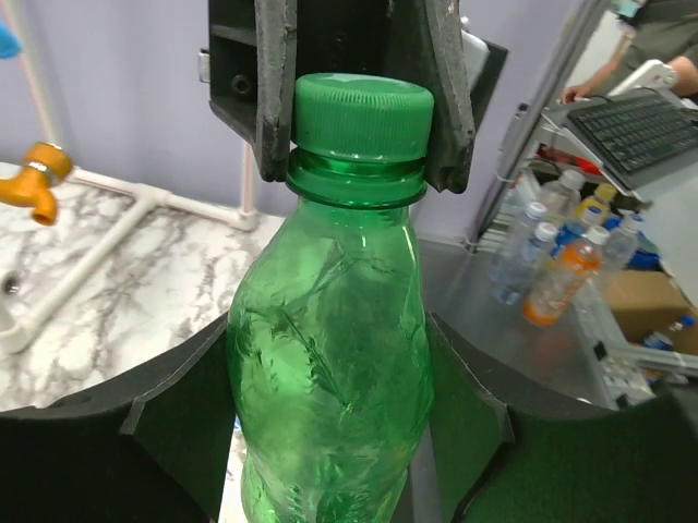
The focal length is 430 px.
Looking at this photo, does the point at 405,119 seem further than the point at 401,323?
No

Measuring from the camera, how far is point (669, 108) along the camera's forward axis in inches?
28.43

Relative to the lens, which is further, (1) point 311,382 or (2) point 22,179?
(2) point 22,179

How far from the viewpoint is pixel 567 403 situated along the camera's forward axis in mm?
71

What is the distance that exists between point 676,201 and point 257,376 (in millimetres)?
2714

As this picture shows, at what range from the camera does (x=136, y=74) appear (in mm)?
759

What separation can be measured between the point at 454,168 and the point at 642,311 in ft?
4.66

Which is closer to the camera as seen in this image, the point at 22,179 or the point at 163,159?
the point at 22,179

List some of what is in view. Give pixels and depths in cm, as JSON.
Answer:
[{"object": "orange fitting", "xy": [27, 180], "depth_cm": 38.6}, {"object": "white pipe", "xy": [142, 207], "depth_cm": 80.8}]

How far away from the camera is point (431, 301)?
0.82 m

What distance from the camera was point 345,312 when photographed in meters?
0.10

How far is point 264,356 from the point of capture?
106 millimetres

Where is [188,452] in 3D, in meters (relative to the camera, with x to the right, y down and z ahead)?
(-0.035, 0.040, 0.091)

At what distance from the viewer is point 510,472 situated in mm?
62

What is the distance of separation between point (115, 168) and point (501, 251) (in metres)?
0.83

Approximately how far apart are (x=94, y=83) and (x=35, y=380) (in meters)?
0.53

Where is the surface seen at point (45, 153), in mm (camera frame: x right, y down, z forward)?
(-291, -108, 400)

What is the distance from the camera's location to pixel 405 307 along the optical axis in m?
0.11
